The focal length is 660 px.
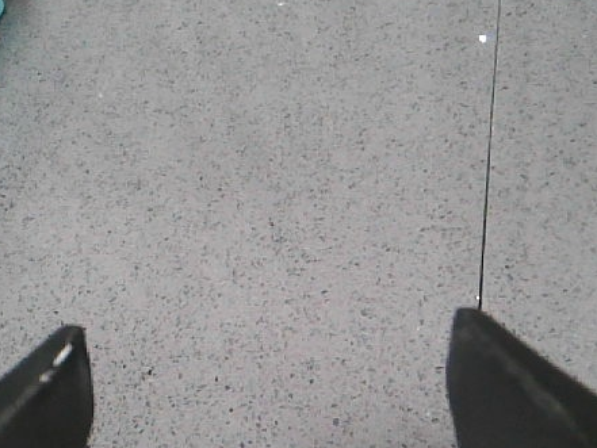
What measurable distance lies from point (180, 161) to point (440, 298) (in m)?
0.186

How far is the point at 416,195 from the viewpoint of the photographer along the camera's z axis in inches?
15.21

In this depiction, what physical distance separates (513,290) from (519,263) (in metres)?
0.016

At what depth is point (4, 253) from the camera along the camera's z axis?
41.6 centimetres

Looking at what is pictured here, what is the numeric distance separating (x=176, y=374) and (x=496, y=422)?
0.913 feet

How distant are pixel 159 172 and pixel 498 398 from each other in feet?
1.169

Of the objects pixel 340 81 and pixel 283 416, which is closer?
pixel 283 416

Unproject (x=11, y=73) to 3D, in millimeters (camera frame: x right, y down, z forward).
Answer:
(-223, -116, 503)

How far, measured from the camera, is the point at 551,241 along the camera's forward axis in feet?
1.177

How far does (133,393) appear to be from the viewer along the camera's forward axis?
355 millimetres

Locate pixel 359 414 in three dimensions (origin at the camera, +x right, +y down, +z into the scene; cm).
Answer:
(2.9, 9.1, 33.0)

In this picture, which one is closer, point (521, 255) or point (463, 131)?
point (521, 255)

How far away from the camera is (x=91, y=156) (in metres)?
0.446

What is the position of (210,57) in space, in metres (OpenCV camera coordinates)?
(-0.064, -0.121, 0.475)

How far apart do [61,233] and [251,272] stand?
0.427 ft

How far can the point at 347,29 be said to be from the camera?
465 mm

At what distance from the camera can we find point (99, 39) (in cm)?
50.6

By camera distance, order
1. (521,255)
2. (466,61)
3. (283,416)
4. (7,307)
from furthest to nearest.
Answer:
(466,61), (7,307), (521,255), (283,416)

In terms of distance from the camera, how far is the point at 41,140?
0.461 m

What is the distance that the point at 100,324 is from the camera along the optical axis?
37.9 cm

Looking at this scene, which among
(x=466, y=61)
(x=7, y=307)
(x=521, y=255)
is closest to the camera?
(x=521, y=255)

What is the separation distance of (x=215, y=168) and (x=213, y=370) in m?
0.131

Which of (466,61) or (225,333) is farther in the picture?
(466,61)
